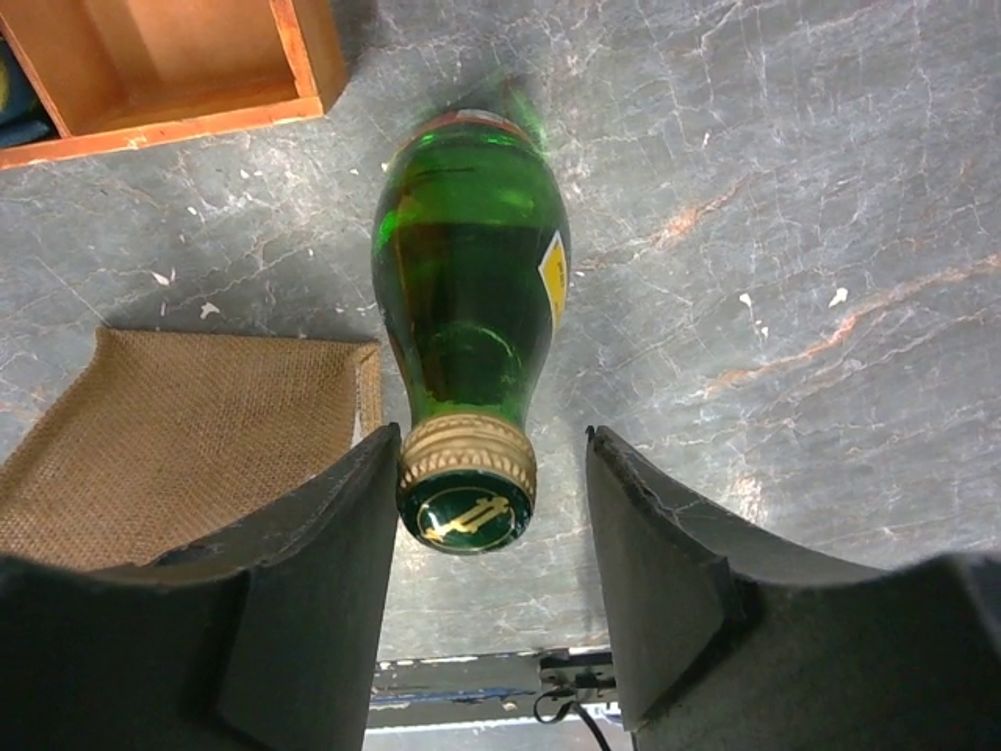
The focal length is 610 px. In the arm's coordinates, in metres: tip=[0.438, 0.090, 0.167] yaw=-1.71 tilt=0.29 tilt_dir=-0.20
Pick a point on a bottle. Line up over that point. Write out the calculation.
Bottle: at (471, 238)
Where the gripper would land: (492, 446)
Offset right in the picture ≈ -0.005 m
Offset up in the picture ≈ 0.037 m
Picture right, in the arm's axes = (cos(yaw), sin(yaw)) = (cos(-1.71), sin(-1.71)) = (-0.139, -0.990)
Picture up, in the arm's axes = (-sin(yaw), cos(yaw)) = (0.990, -0.139)
Move = offset right · picture right + offset up · picture up = -0.005 · (-0.139, -0.990) + 0.037 · (0.990, -0.139) = (0.037, 0.000) m
Target = tip + move = (0.438, 0.090) + (0.037, 0.000) = (0.475, 0.090) m
Length of the move = √(0.037² + 0.000²) = 0.037 m
Lined up before moving (within 0.02 m)? 0.037 ≥ 0.02, so no
